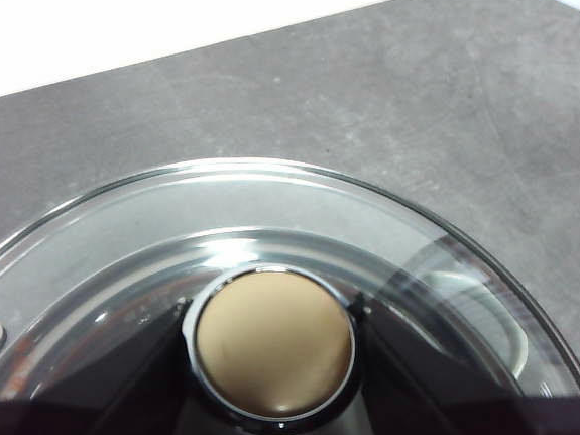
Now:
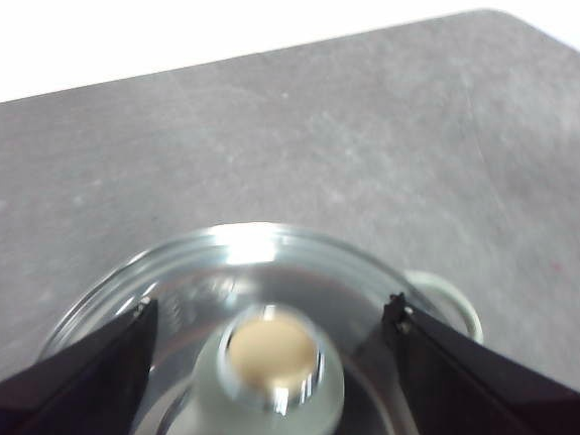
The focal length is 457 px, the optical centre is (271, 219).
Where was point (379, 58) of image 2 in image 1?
[377, 34]
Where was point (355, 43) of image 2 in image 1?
[350, 21]
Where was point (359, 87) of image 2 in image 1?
[357, 66]
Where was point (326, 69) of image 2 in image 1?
[320, 49]
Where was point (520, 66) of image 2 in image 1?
[530, 34]
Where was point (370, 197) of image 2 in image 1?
[376, 184]
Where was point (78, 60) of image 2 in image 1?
[48, 53]
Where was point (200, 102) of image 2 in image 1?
[184, 91]
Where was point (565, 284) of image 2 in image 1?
out of view
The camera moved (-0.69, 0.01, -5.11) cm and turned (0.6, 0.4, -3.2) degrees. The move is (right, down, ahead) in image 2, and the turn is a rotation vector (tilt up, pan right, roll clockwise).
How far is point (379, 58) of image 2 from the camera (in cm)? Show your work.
Same point in image 1: (377, 34)
Lens distortion: small
Corrected for the turn = (377, 34) rotated by (-0.6, -0.4, 3.2) degrees = (383, 46)
Parallax in y = 46 - 58 = -12 px
Pixels from centre = 46 - 219 = -173 px
Depth = (focal length * move down - pixels from centre * move ahead) / parallax = (457 * 0.01 - (-173) * (-5.11)) / (-12) = (4.57 - 884.03) / (-12) = -879.46 / (-12) = 73.3 cm
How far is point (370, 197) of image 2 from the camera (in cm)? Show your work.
Same point in image 1: (376, 184)
Lens distortion: small
Corrected for the turn = (376, 184) rotated by (-0.6, -0.4, 3.2) degrees = (374, 195)
Parallax in x = 374 - 370 = 4 px, too small to triangulate
Depth by eye ~ 53.0 cm
